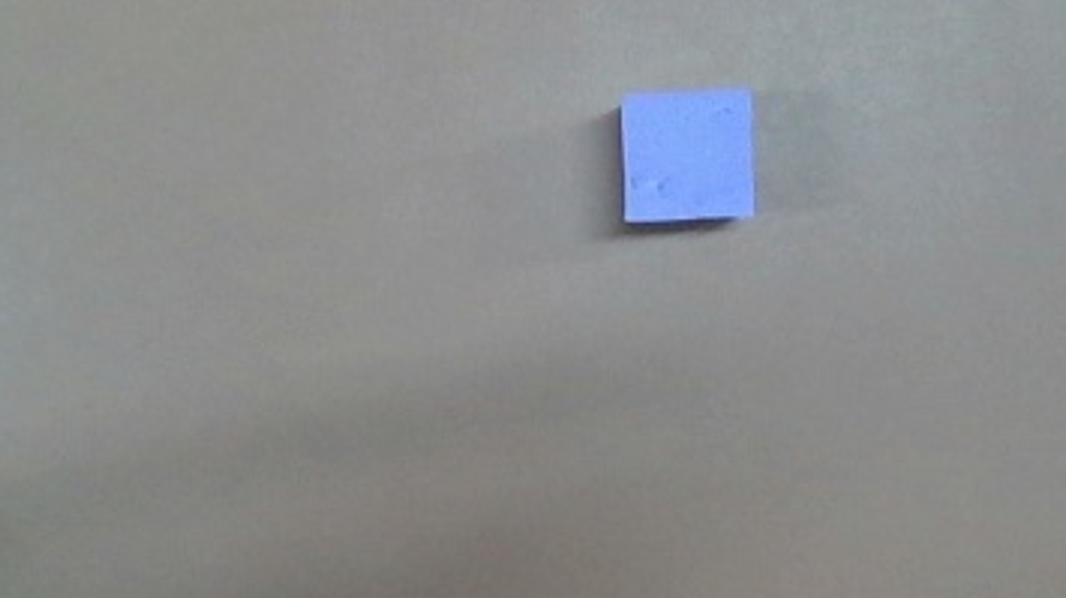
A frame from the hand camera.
Operator: Would a ruler show the purple block at column 689, row 139 as wider than 90 millimetres? Answer in JSON.
Robot: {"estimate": false}
Operator: Give the depth of the purple block at column 689, row 139 relative to the camera. Report lengths in mm. Answer in JSON.
Robot: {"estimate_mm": 537}
